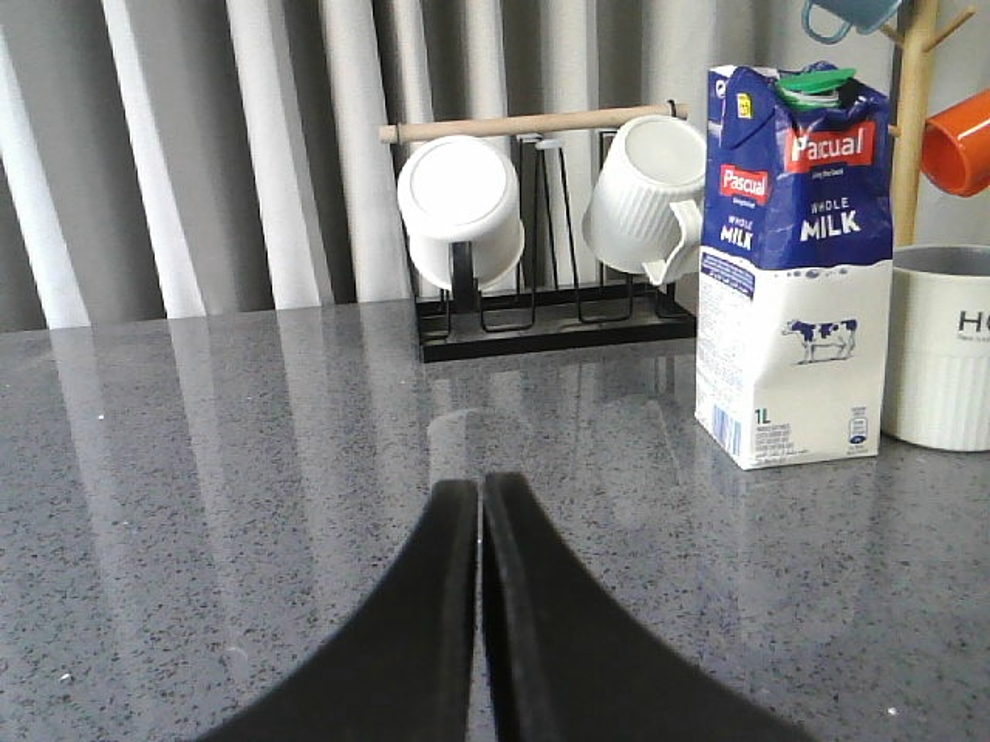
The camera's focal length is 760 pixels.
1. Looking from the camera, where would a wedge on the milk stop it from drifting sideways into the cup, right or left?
right
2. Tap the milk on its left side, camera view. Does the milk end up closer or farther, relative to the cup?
closer
